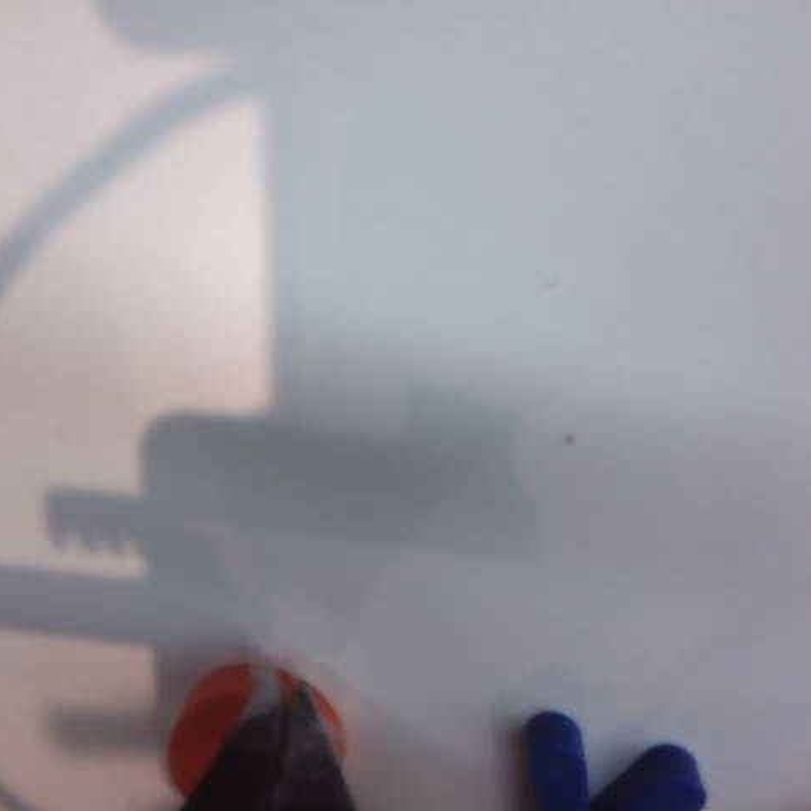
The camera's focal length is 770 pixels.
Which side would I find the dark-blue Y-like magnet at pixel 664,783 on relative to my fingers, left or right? right
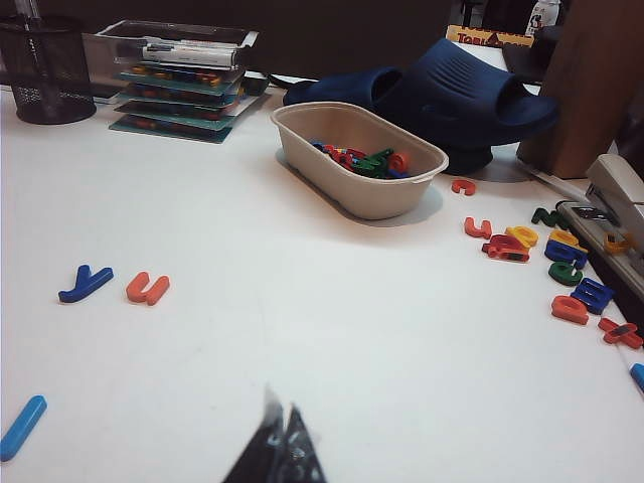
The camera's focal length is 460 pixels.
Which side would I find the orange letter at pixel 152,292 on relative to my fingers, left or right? left
